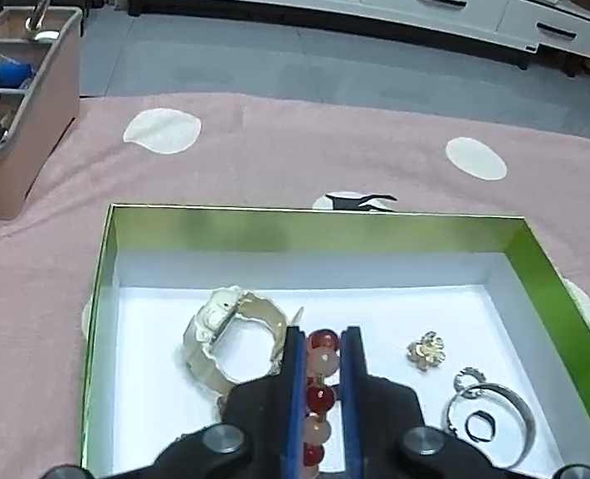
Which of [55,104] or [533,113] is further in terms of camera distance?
[533,113]

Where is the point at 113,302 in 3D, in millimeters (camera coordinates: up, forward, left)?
(-37, 281, 105)

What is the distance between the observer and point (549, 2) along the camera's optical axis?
1.764 m

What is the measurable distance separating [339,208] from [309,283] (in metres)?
0.103

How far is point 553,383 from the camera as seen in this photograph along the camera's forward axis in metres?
0.293

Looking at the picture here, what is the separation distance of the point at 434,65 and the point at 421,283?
1.661m

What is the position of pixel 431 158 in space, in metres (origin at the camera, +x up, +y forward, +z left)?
(0.082, 0.502, -0.139)

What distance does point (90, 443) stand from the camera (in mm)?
186

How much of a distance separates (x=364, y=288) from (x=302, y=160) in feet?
0.505

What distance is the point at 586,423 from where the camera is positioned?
25.9 cm

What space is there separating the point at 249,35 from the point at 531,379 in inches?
63.47

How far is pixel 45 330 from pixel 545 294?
321 millimetres

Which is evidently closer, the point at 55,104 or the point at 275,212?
the point at 275,212

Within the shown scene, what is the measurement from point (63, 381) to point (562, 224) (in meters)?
0.458

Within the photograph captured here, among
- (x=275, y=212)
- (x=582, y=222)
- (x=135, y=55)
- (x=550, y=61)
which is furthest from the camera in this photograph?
(x=550, y=61)

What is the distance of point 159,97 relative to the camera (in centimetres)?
47.4

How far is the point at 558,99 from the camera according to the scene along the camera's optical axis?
187.0cm

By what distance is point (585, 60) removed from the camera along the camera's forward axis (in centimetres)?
215.9

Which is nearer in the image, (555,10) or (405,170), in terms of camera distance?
(405,170)

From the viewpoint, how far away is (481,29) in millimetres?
1837

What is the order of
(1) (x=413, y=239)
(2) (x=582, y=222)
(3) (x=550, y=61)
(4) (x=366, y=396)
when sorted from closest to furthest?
(4) (x=366, y=396)
(1) (x=413, y=239)
(2) (x=582, y=222)
(3) (x=550, y=61)

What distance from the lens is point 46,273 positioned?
1.031 ft

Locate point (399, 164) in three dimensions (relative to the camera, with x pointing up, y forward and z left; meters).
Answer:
(0.073, 0.483, -0.101)
